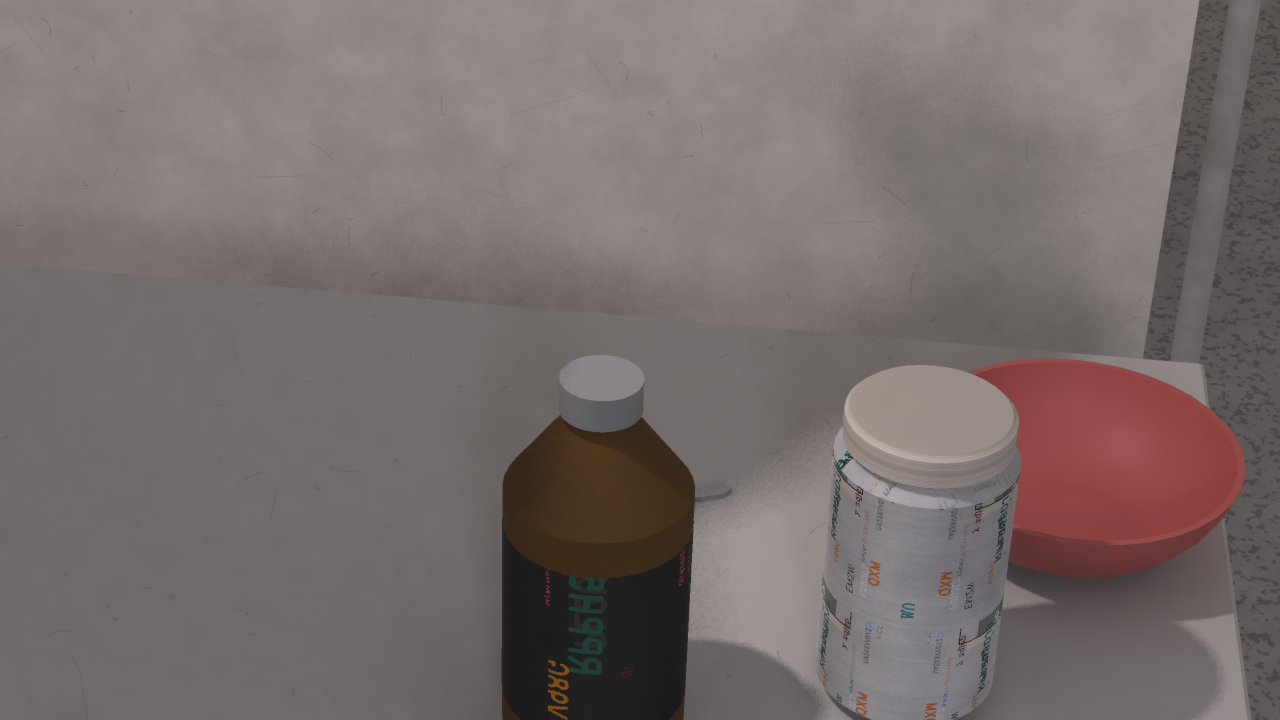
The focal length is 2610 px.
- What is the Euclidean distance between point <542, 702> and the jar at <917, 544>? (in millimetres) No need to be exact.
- 149 mm
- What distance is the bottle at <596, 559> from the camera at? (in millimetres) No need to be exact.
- 916 mm
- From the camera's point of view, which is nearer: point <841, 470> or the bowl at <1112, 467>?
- Point <841, 470>
